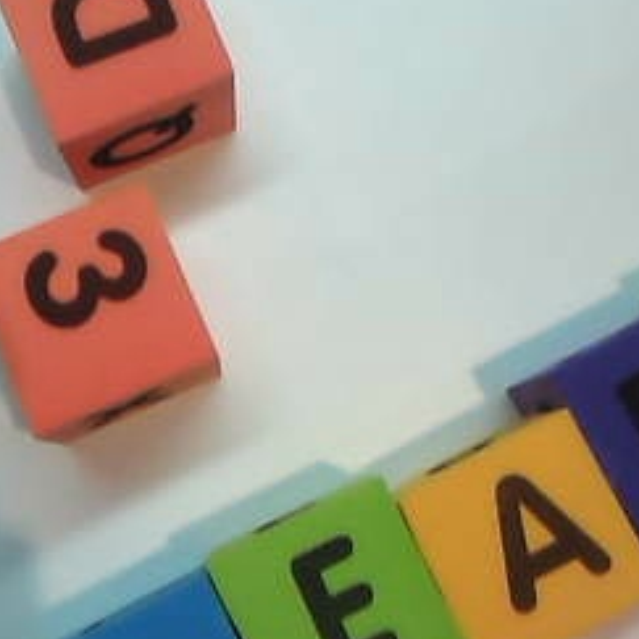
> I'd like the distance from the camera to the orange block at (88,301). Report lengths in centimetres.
I'd say 30.1 centimetres.
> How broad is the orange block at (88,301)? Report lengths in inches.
It measures about 1.9 inches.
